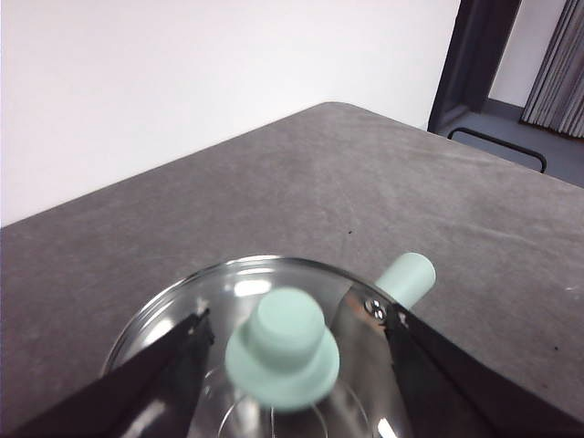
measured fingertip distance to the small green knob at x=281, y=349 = 4.5 cm
